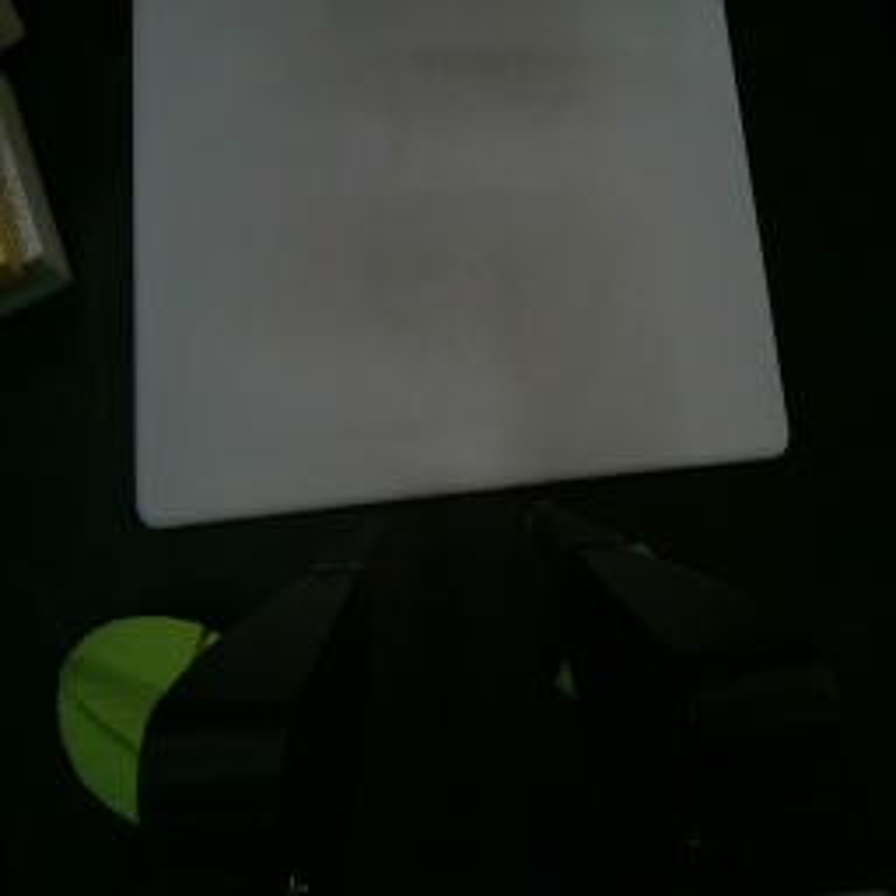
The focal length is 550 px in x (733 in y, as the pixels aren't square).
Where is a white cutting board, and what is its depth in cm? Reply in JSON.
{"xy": [386, 250], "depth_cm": 22.2}
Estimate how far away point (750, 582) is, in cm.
23.0
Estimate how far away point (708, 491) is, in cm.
23.1
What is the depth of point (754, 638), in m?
0.078
